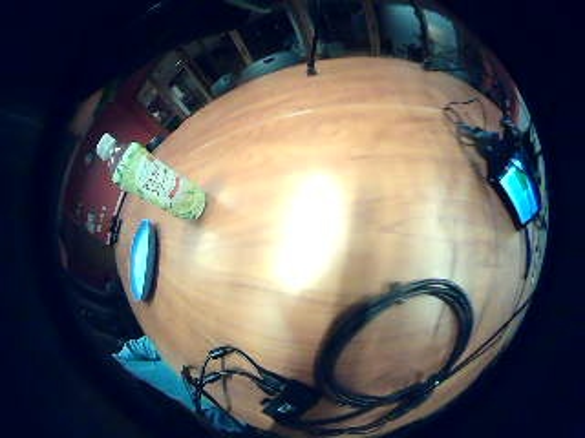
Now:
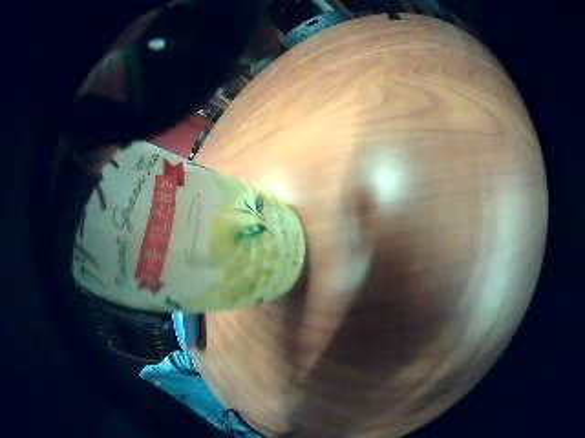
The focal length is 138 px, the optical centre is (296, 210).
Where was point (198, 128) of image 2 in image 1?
[155, 135]
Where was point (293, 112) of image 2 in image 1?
[215, 157]
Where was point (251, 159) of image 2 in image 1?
[196, 176]
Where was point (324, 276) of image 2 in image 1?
[209, 207]
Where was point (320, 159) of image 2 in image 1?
[216, 179]
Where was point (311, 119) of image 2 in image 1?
[219, 164]
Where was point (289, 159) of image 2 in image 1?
[209, 178]
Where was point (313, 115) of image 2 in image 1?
[219, 162]
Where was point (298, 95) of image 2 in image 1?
[220, 148]
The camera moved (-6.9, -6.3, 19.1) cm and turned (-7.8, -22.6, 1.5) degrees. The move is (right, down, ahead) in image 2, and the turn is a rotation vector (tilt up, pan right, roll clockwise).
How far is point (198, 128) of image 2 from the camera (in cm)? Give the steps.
Match in image 1: (155, 135)
Lens distortion: too large to triangulate
Depth ≈ 109.6 cm
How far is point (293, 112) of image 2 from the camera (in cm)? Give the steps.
Match in image 1: (215, 157)
Lens distortion: too large to triangulate
Depth ≈ 11.3 cm
